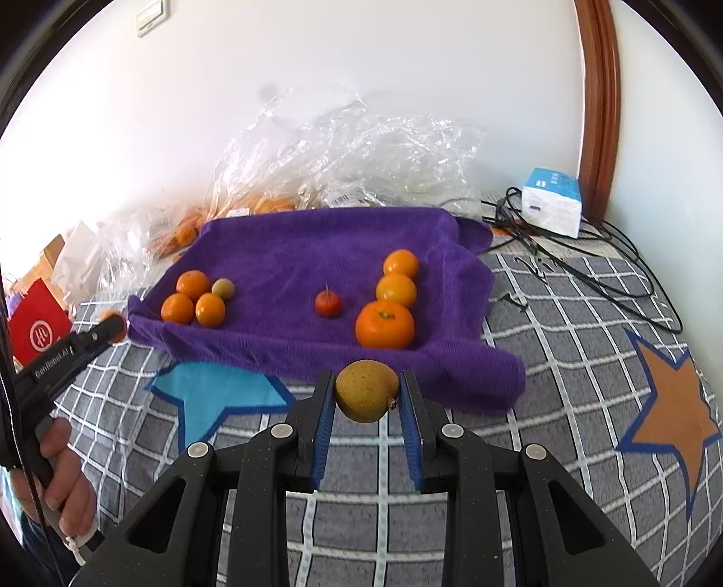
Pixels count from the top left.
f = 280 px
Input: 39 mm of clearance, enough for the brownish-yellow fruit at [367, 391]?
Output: yes
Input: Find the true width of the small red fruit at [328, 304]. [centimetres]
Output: 2.4 cm
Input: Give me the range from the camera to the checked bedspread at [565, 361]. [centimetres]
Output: 17.4 cm
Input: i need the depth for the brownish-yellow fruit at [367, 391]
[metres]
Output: 0.104 m
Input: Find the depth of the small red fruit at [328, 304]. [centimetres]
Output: 23.2 cm
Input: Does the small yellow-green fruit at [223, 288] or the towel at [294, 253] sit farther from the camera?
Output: the towel
